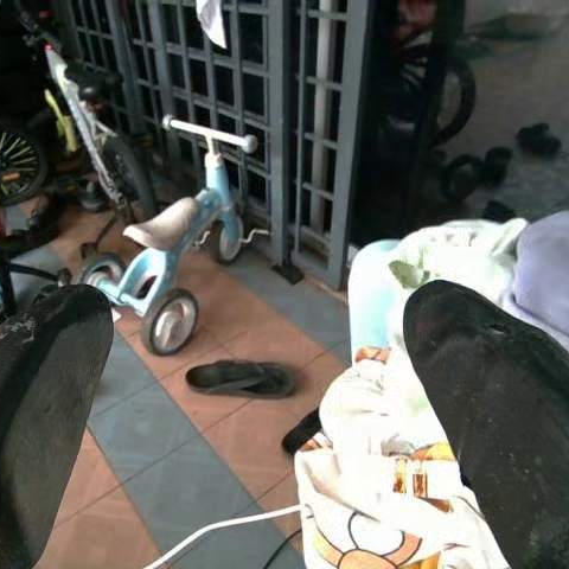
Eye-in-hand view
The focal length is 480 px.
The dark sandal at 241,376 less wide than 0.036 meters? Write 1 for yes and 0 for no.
0

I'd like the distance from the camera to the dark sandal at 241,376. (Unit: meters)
1.097 meters

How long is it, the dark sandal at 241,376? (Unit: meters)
0.254 meters

